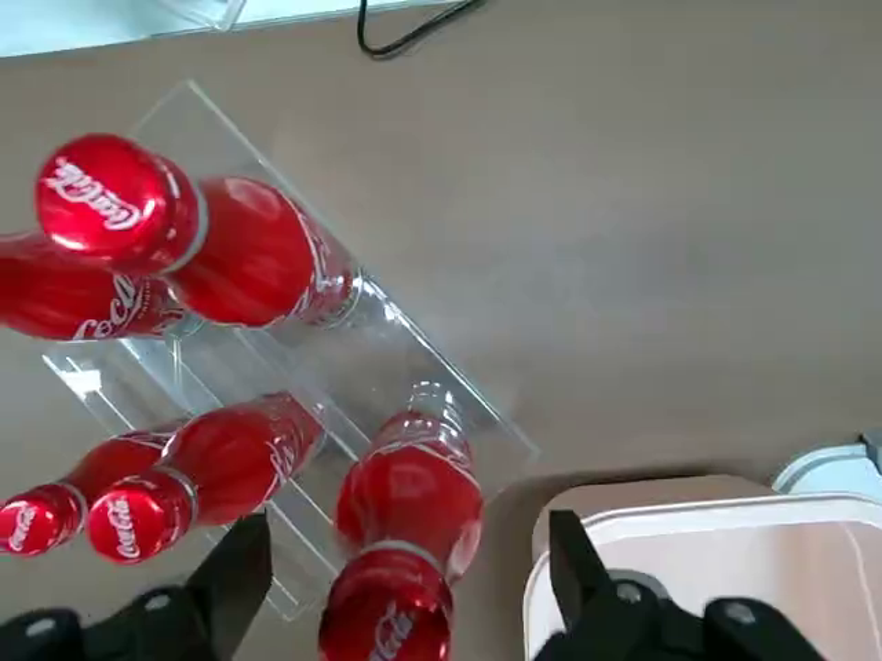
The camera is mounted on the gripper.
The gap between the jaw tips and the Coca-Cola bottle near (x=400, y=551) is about 0.04 m.
